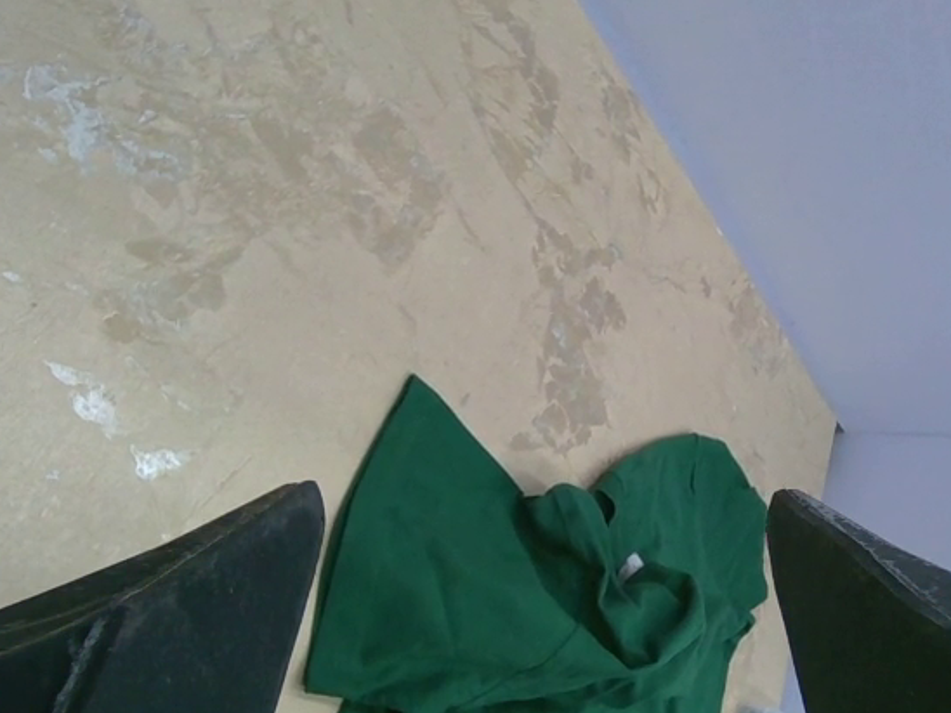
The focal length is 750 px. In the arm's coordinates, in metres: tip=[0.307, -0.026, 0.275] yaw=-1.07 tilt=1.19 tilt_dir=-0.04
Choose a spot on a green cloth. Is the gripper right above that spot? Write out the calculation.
Green cloth: at (523, 670)
Spot straight below the gripper: (53, 462)
Error right in the picture ≈ 0.215 m
Error up in the picture ≈ -0.120 m
Picture right, in the arm's axes = (cos(yaw), sin(yaw)) = (cos(-1.07), sin(-1.07)) = (0.480, -0.877)
Picture up, in the arm's axes = (-sin(yaw), cos(yaw)) = (0.877, 0.480)
Move = error right × picture right + error up × picture up = 0.215 × (0.480, -0.877) + (-0.120) × (0.877, 0.480) = (-0.002, -0.246) m
Target = tip + move = (0.307, -0.026) + (-0.002, -0.246) = (0.305, -0.272) m
Length of the move = √((-0.002)² + (-0.246)²) = 0.246 m
Lined up (within 0.02 m)? 0.246 ≥ 0.02, so no
